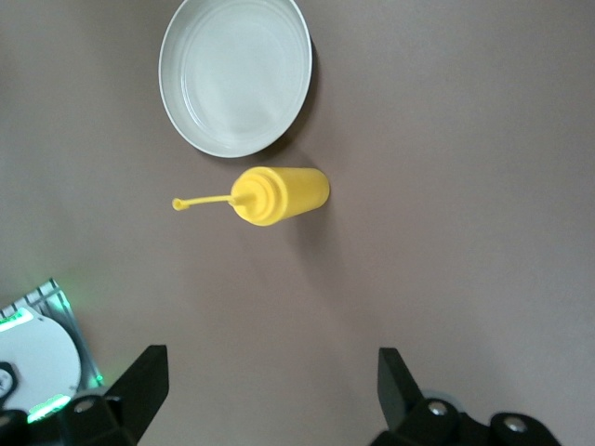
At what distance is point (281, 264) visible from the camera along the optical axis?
0.447 m

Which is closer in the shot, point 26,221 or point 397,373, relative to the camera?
point 397,373

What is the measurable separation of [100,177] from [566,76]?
0.578m

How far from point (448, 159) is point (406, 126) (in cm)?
5.4

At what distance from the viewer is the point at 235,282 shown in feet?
1.553

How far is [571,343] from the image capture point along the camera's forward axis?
350 millimetres

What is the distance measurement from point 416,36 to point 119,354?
1.970 ft

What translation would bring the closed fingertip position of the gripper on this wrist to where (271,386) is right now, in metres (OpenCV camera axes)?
(-0.027, 0.156, 0.312)

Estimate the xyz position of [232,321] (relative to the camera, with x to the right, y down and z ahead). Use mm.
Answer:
(-90, 131, 483)

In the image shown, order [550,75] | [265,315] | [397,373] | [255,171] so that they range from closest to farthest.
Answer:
[397,373] < [255,171] < [550,75] < [265,315]

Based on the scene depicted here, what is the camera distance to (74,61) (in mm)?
517

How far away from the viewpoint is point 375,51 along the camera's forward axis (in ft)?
1.232

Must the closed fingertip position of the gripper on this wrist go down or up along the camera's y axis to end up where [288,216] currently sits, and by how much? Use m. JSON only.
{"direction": "up", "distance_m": 0.067}

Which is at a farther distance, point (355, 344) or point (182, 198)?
point (182, 198)

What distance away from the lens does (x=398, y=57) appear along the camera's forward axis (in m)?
0.369

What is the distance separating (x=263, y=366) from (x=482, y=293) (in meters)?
0.285

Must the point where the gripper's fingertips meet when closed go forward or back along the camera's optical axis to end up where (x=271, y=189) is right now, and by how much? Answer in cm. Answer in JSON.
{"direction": "forward", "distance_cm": 11.0}

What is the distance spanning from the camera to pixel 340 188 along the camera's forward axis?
408 millimetres

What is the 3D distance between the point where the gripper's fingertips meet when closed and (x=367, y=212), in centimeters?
26.3

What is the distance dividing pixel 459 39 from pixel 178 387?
57.1 cm

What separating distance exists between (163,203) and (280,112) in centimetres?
21.1

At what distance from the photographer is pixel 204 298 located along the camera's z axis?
493 mm

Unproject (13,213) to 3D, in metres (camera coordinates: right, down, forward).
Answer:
(-0.488, -0.020, 0.607)

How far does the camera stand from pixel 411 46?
1.191 feet

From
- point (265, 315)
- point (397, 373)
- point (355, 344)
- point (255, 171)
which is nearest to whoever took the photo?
point (397, 373)

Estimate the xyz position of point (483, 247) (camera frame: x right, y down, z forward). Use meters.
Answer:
(0.188, 0.023, 0.365)

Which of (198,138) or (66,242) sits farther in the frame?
(66,242)
